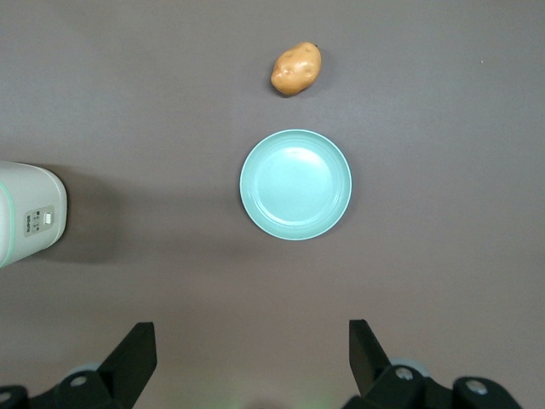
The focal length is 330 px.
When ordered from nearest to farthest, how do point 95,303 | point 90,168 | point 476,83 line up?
point 476,83 < point 90,168 < point 95,303

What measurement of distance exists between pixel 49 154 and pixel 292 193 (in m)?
0.463

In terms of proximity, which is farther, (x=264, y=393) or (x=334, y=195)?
(x=264, y=393)

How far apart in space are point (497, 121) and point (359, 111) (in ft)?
0.807

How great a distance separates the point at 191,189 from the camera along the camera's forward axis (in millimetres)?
615

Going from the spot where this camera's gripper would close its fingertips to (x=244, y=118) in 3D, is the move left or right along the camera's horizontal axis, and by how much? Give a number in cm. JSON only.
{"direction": "left", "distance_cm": 4.7}

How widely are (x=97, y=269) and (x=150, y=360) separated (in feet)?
1.953

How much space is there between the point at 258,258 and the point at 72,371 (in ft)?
1.528

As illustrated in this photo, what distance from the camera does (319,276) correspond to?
633mm

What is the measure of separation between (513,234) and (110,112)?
783 mm

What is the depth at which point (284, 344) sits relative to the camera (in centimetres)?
65.7

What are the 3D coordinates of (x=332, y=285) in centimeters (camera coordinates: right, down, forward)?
(10.9, 15.6, 63.5)

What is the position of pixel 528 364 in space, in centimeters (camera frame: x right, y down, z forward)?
(50.2, 31.8, 64.9)

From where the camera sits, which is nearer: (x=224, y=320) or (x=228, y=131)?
(x=228, y=131)

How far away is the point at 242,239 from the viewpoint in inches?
24.68

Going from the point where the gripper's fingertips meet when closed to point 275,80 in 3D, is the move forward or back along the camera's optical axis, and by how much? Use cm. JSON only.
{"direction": "forward", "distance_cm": 38.6}

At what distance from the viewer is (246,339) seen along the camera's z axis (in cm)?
65.8

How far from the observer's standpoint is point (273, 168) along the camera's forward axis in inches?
23.40

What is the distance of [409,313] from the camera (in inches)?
25.14

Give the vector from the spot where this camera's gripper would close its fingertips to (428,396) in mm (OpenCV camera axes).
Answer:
(51, -1, -66)

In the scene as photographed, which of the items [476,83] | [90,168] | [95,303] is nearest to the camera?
[476,83]

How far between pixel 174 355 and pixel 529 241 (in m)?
0.727

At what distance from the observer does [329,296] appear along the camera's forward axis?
2.095 feet

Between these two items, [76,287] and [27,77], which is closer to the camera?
[27,77]

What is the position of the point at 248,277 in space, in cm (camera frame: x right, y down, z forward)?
(-5.5, 14.0, 63.8)

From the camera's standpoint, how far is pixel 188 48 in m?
0.576

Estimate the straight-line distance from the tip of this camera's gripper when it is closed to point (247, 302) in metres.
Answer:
0.513
